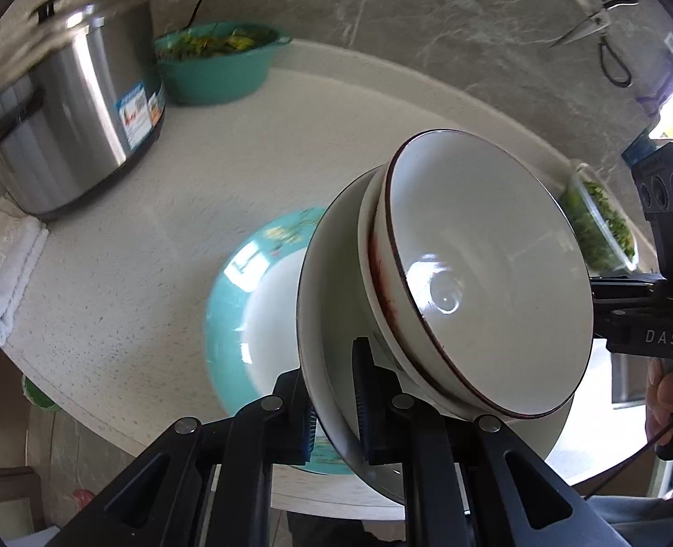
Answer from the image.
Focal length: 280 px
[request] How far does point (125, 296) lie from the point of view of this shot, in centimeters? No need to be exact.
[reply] Estimated at 21 cm.
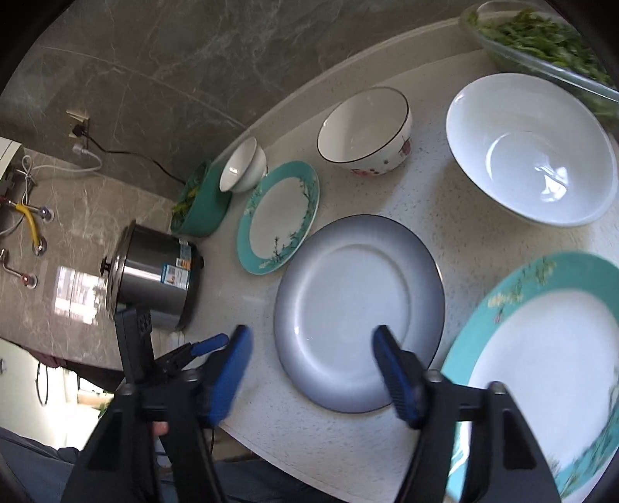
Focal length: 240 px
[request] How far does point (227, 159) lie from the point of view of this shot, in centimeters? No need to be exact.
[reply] Estimated at 49 cm.
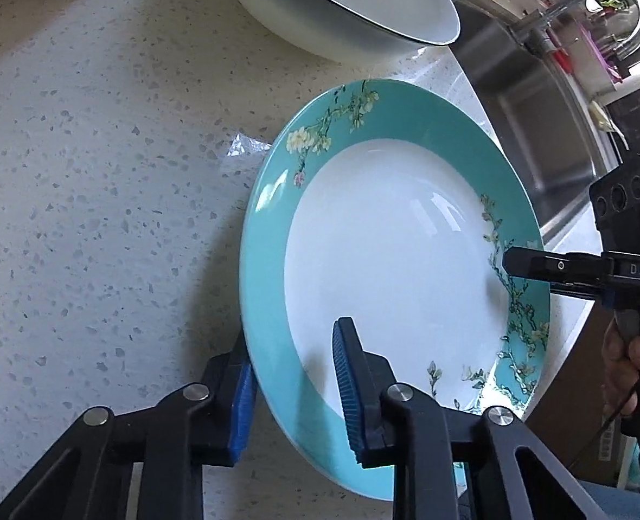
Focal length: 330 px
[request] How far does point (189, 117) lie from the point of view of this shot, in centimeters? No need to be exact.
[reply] Estimated at 13 cm.
